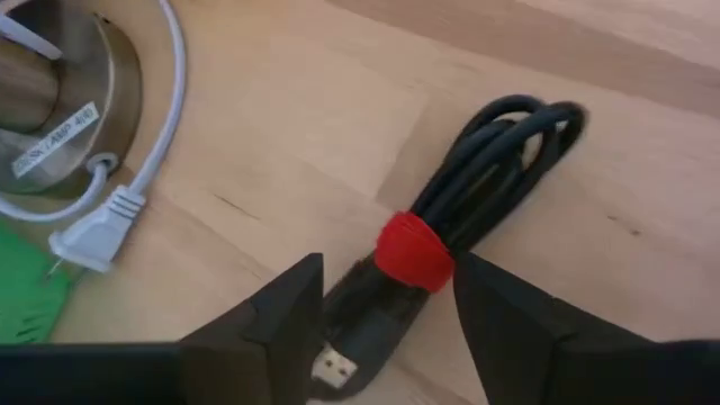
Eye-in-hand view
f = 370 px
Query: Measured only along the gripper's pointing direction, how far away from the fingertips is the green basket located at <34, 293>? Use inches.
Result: 1.4
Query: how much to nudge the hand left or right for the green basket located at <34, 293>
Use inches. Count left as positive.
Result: 5.8
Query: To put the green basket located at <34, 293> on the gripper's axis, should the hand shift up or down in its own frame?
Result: down
